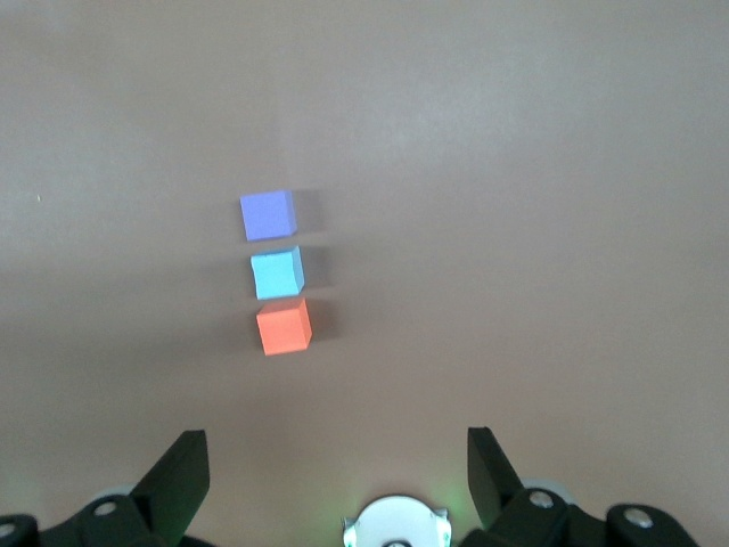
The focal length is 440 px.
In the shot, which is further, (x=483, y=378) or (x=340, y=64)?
(x=483, y=378)

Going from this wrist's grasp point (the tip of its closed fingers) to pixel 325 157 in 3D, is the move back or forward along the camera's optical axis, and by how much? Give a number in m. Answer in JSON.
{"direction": "forward", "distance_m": 0.470}

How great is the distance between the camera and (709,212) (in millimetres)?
647

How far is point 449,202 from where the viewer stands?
2.123ft

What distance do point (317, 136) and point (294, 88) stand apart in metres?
0.071

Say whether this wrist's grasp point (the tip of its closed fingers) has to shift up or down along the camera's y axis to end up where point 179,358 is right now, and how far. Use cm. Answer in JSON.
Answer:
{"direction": "down", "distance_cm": 7.4}

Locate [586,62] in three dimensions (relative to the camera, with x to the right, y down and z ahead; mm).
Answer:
(301, -293, 601)

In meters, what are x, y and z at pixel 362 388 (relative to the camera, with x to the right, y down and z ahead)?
(-0.007, 0.184, 0.719)

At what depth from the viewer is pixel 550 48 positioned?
0.597 metres

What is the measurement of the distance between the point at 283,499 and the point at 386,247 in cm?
48.0

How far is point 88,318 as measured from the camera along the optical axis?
2.264 feet

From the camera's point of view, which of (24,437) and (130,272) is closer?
(130,272)

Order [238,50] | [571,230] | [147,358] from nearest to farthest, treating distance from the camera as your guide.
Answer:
[238,50] < [571,230] < [147,358]

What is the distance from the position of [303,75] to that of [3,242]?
20.34 inches

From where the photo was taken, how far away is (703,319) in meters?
0.685

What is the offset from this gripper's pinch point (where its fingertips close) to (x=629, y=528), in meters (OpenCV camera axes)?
(0.066, -0.007, -0.072)

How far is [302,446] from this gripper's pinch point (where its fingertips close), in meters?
0.631

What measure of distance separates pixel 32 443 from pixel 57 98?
566 mm

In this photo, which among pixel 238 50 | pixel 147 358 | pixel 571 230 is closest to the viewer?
pixel 238 50

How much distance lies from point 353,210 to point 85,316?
0.455 meters

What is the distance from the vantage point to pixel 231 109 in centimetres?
61.8

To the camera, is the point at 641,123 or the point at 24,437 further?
the point at 24,437

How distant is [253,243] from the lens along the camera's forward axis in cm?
66.4

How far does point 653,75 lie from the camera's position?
1.981ft

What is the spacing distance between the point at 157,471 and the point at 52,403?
779mm

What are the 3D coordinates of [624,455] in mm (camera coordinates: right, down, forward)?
(438, 306, 743)

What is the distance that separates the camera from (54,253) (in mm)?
666
